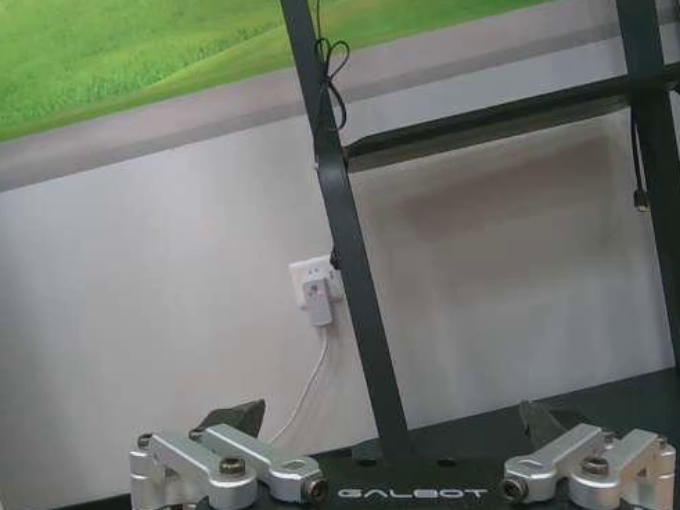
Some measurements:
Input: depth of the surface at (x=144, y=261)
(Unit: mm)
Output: 1039 millimetres
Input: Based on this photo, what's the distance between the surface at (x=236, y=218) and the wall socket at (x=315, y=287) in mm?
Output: 196 millimetres
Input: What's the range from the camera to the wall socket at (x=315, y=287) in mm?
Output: 991 millimetres
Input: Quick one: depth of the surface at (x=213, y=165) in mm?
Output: 1013 millimetres
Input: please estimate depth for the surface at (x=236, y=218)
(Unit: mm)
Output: 1020 millimetres
